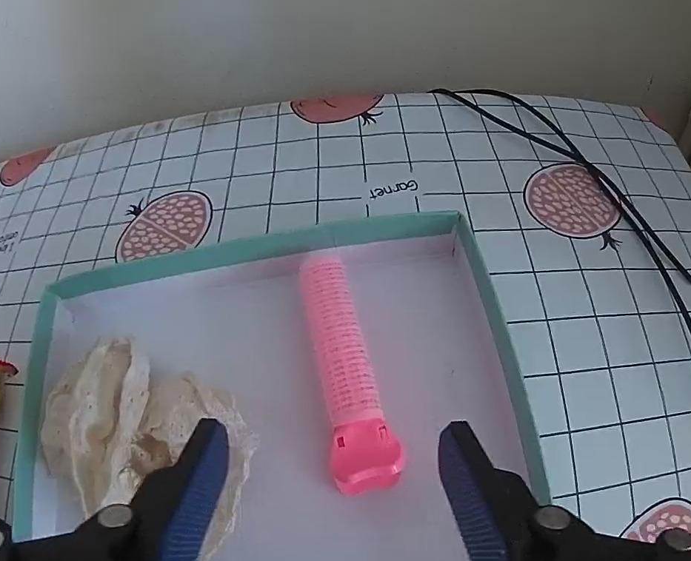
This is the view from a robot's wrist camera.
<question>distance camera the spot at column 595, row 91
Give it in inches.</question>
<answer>It's 14.0 inches away.</answer>
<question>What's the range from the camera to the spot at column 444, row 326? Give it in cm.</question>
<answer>The spot at column 444, row 326 sits about 21.3 centimeters away.</answer>
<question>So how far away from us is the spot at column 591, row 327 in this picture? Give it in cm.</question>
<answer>Maybe 21.0 centimeters.</answer>
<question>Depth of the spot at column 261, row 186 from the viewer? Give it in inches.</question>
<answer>That's 11.1 inches.</answer>
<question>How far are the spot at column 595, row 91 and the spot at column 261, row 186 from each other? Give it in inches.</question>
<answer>Straight line: 12.6 inches.</answer>
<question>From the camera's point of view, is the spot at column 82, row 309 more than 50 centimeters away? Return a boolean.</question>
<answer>False</answer>
